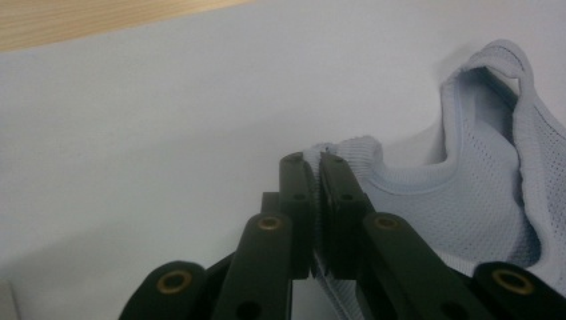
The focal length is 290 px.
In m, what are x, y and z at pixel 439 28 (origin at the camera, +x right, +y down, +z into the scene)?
(0.123, -0.103, 0.225)

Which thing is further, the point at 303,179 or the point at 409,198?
the point at 409,198

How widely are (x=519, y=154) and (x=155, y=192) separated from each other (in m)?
0.222

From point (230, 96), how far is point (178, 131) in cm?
3.7

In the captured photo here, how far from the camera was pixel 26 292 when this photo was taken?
0.128 m

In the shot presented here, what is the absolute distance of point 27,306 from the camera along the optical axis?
0.126 metres

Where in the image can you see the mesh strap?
(347,151)

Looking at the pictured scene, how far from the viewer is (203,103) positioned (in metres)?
0.171

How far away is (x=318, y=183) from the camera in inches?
4.28

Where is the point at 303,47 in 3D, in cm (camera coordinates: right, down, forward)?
(1.4, -7.7, 19.7)

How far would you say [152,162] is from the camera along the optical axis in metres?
0.156

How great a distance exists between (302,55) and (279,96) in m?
0.037

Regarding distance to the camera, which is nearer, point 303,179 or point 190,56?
point 303,179

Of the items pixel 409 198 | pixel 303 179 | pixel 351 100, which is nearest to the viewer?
pixel 303 179

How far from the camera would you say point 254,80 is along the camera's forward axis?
0.182m

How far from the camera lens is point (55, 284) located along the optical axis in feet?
0.430

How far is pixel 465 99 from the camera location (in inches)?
7.81

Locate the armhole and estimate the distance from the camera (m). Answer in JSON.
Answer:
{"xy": [481, 134], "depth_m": 0.191}

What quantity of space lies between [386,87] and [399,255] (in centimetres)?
16.1
